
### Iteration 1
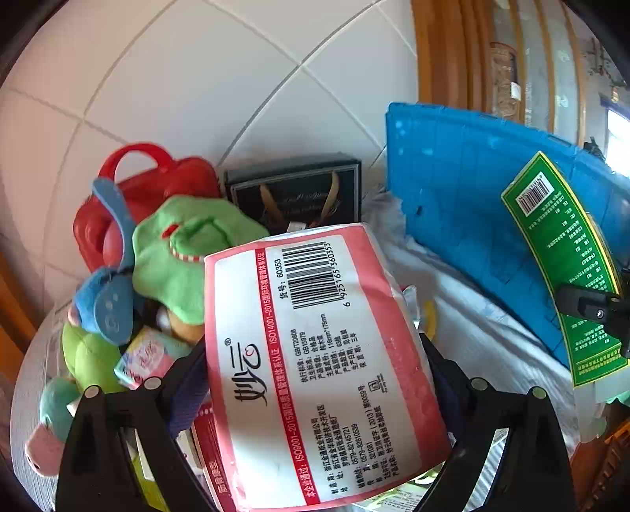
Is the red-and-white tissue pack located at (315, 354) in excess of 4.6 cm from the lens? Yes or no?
yes
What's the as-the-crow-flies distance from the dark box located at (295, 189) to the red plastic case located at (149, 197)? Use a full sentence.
The distance separating the dark box located at (295, 189) and the red plastic case located at (149, 197) is roughly 26.0 cm.
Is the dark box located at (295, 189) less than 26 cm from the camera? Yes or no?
no
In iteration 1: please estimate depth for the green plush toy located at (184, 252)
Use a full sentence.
The distance between the lens and the green plush toy located at (184, 252) is 23.9 cm.
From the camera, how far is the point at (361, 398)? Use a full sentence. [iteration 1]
From the lens, the point at (361, 398) is about 7.3 cm away.

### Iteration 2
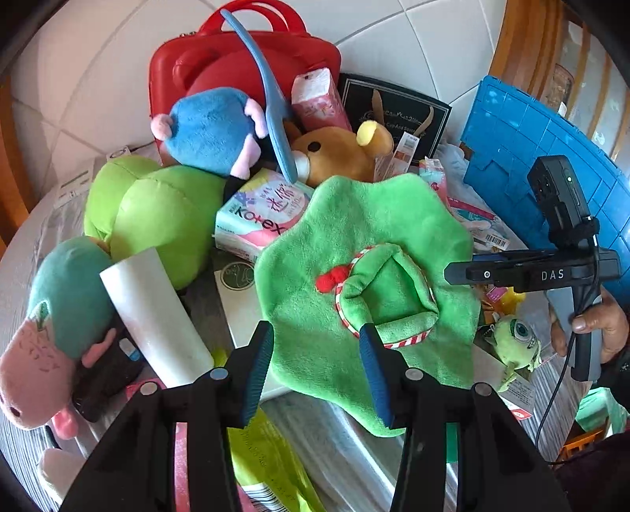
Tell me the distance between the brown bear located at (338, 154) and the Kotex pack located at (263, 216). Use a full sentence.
Going straight from the brown bear located at (338, 154) to the Kotex pack located at (263, 216) covers 10.9 cm.

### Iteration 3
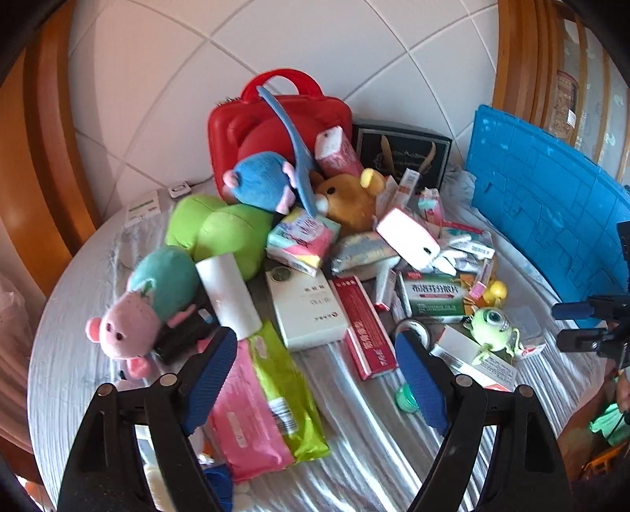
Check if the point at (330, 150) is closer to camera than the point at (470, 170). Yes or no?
yes
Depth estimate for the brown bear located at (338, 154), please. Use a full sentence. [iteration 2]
The distance between the lens and the brown bear located at (338, 154) is 22.3 cm.
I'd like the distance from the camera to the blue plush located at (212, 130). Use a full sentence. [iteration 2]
Along the camera's viewing axis, the blue plush located at (212, 130) is 15.2 cm out.
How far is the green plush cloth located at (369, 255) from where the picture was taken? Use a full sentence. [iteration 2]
The green plush cloth located at (369, 255) appears at a camera distance of 18.9 cm.
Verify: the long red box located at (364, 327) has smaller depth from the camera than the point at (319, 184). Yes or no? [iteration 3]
yes
